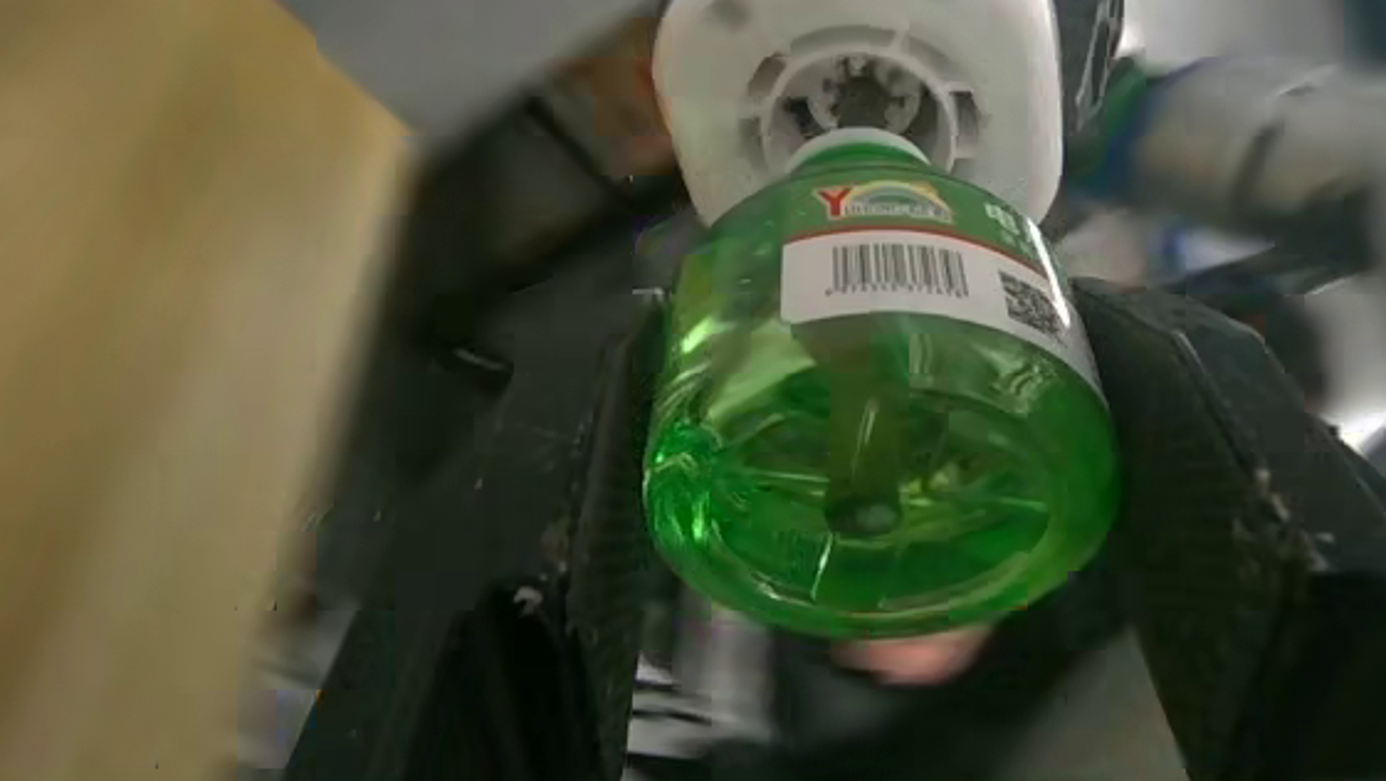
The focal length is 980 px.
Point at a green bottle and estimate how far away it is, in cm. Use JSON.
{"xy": [880, 446], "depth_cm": 8.0}
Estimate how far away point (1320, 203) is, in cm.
27.1
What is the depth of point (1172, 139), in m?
0.30
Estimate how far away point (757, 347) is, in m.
0.08
